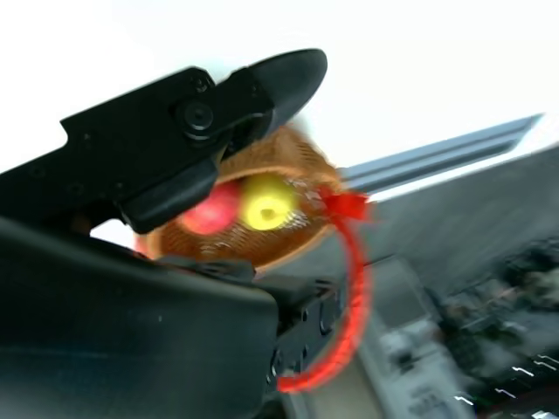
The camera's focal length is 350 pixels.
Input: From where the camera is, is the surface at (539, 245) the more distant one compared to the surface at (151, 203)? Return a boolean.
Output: true
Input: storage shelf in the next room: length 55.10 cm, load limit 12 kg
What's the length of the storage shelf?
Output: 55.10 cm
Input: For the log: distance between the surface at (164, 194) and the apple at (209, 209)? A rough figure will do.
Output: Straight line: 26 centimeters.
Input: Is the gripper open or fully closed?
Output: The gripper is open, with a gap between its jaws.
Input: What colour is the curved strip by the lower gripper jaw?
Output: It's bright red.
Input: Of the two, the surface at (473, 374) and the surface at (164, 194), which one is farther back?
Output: Probably the surface at (473, 374).
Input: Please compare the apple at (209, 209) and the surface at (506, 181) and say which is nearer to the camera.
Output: The nearer one is the apple at (209, 209).
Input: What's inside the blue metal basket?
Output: The basket is actually brown and looks woven, and it holds a yellow and a red round item.
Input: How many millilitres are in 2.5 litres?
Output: 2.5 litres is 2500 millilitres.
